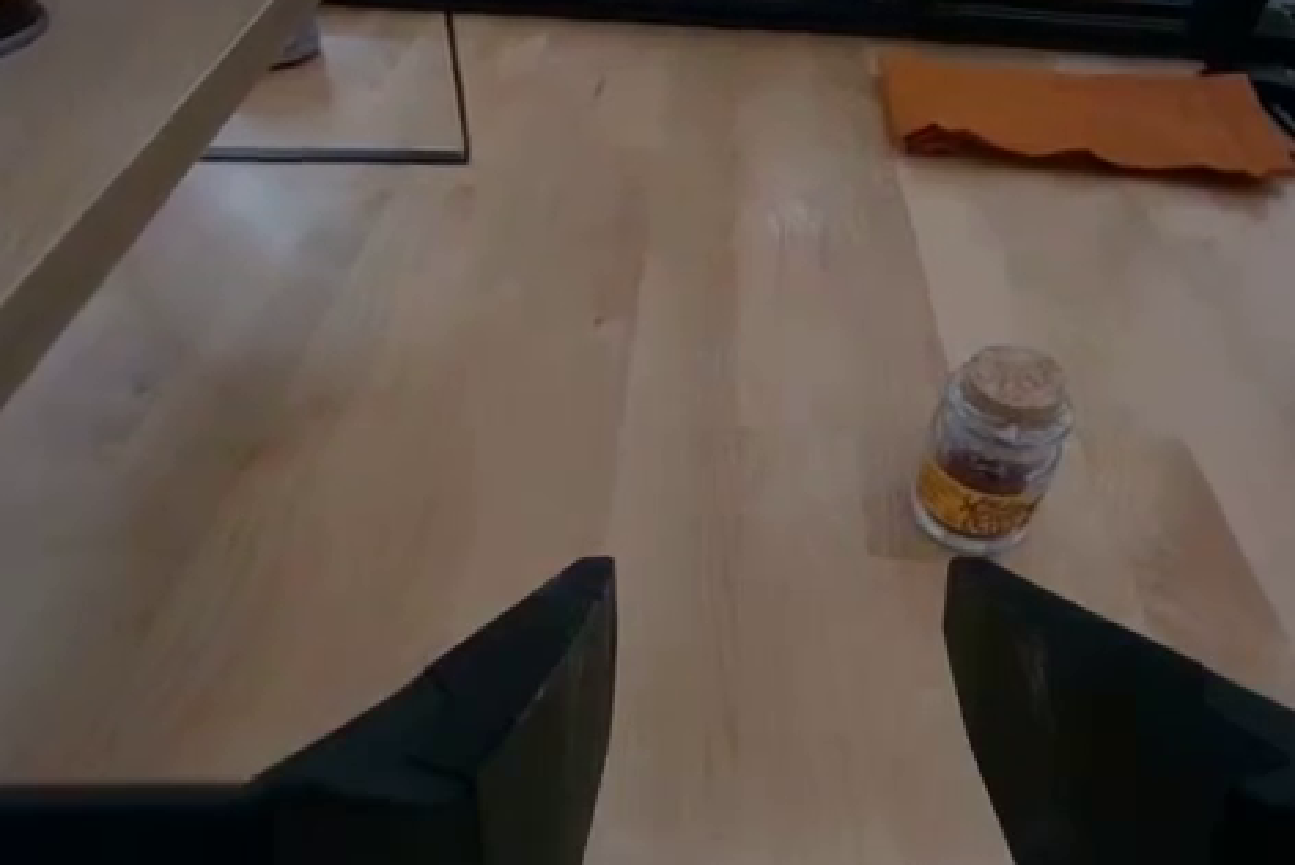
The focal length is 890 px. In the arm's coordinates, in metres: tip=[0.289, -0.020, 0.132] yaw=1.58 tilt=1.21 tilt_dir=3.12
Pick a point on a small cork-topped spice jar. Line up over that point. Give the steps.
Small cork-topped spice jar: pixel (994, 451)
Spot straight below the gripper: below the picture
Error right in the picture ~ 0.084 m
Error up in the picture ~ 0.132 m
Picture right, in the arm's axes = (cos(yaw), sin(yaw)) = (cos(1.58), sin(1.58)) = (-0.009, 1.000)
Picture up, in the arm's axes = (-sin(yaw), cos(yaw)) = (-1.000, -0.009)
Move = error right * picture right + error up * picture up = 0.084 * (-0.009, 1.000) + 0.132 * (-1.000, -0.009) = (-0.133, 0.083) m
Goal = tip + move = (0.289, -0.020) + (-0.133, 0.083) = (0.156, 0.063) m
Distance to move = sqrt((-0.133)**2 + 0.083**2) = 0.157 m
Lined up already (within 0.02 m)? 0.157 >= 0.02, so no
